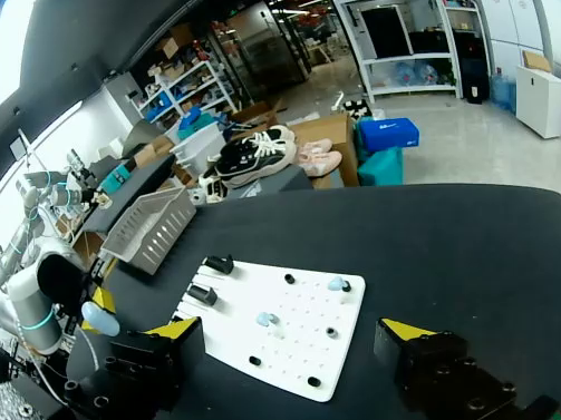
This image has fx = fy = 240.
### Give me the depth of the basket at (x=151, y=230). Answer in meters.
0.490 m

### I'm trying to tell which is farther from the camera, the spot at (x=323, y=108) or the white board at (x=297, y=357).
The spot at (x=323, y=108)

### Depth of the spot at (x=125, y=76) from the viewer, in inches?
151.8 in

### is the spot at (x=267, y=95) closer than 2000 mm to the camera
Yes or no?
No

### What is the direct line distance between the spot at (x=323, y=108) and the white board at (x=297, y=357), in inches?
122.9 in

